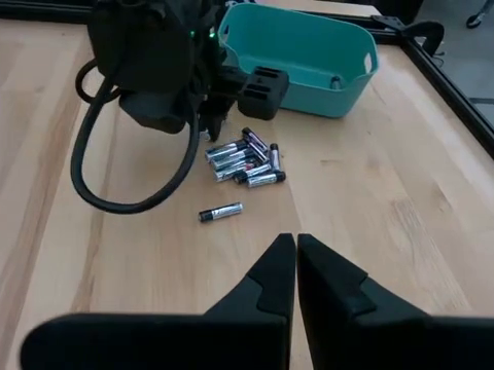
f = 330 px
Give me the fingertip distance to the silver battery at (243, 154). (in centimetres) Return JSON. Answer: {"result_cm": 27.3}
